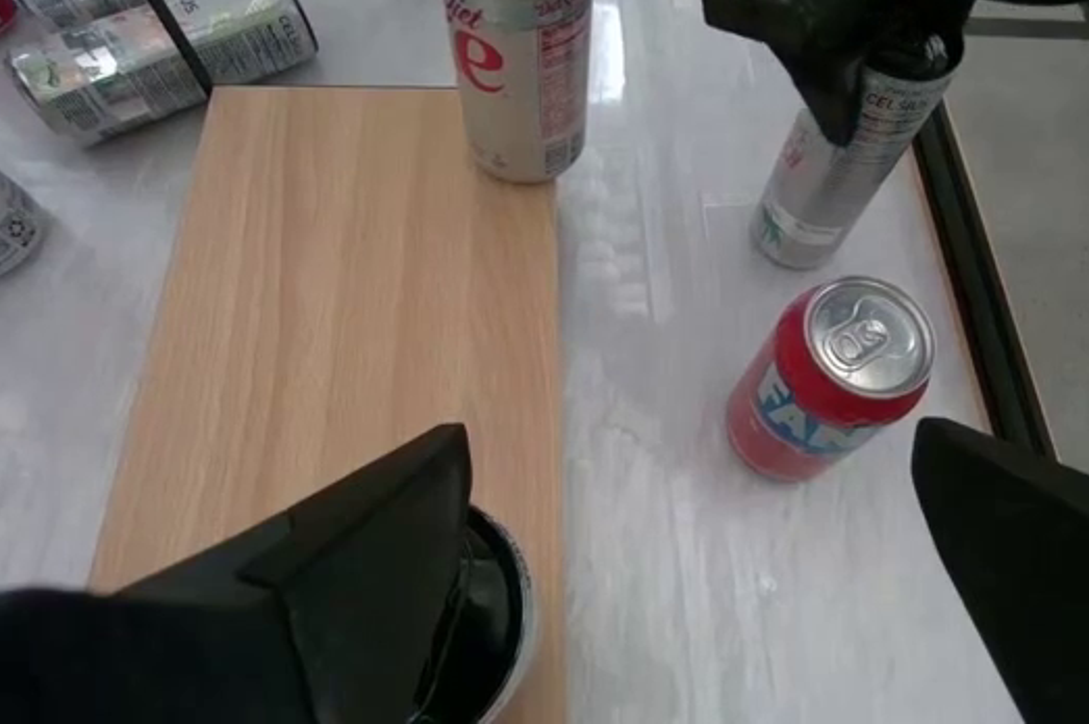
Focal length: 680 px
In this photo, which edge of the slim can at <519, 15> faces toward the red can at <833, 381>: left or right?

right

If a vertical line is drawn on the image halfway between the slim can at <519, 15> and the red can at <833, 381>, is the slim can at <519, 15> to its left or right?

left

